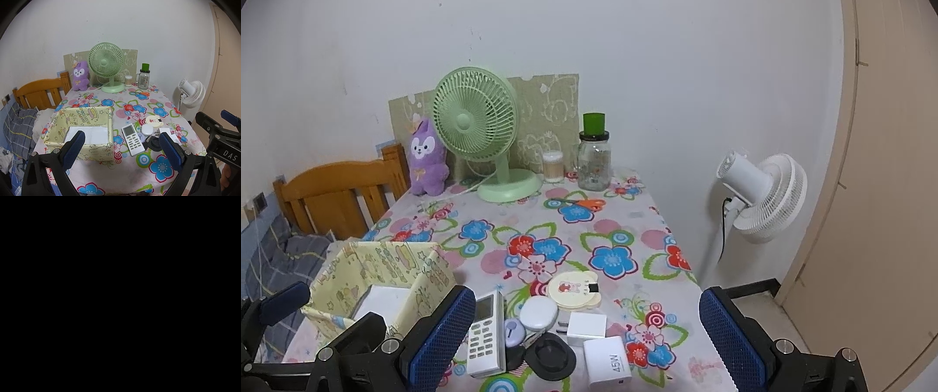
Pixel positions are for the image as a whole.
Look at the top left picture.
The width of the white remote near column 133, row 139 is 45mm.
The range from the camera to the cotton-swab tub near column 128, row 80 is 675mm.
